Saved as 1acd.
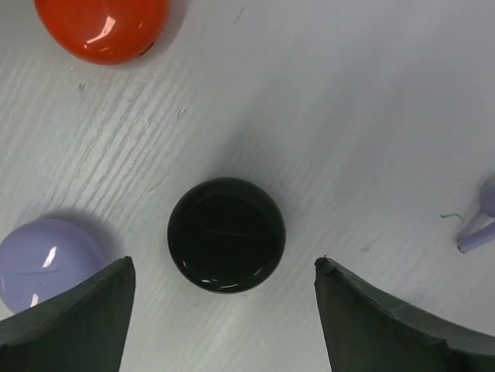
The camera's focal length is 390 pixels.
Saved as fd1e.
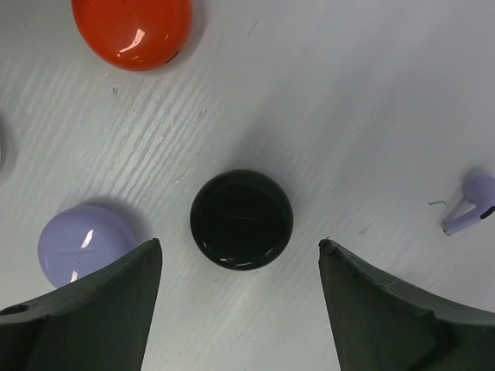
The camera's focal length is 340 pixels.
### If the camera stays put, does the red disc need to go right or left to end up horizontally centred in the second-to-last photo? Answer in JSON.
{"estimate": "right"}

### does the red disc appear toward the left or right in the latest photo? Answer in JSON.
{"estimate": "left"}

